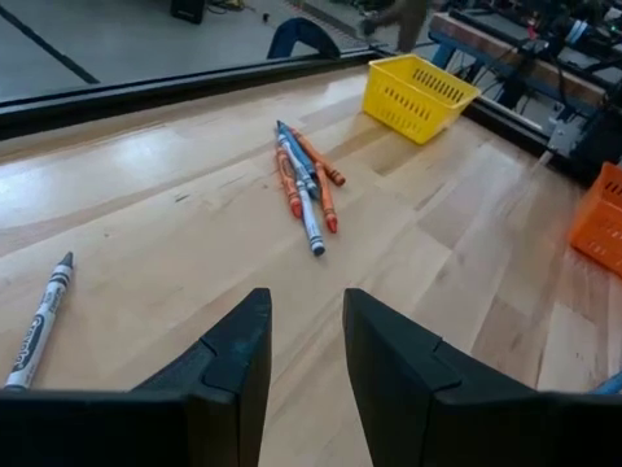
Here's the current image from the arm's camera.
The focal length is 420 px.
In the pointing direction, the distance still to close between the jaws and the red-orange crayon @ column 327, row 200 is 0.230 m.
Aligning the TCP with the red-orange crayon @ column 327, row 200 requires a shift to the right.
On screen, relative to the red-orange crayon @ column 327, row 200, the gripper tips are lower.
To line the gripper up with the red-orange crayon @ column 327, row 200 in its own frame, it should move 0.032 m to the right and 0.032 m down.
